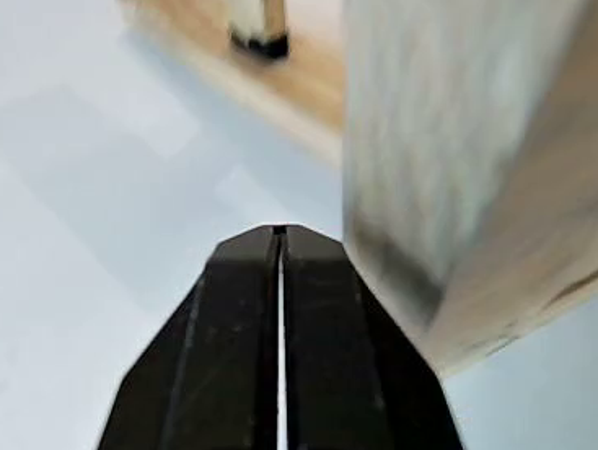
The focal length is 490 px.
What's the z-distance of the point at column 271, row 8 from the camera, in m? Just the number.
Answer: 0.191
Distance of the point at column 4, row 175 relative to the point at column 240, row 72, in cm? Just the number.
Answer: 11.1
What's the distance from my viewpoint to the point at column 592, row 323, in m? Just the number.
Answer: 0.137
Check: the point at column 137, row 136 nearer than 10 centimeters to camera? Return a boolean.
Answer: false
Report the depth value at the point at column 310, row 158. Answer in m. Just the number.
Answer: 0.191
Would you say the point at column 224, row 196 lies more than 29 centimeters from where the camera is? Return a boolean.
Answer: false
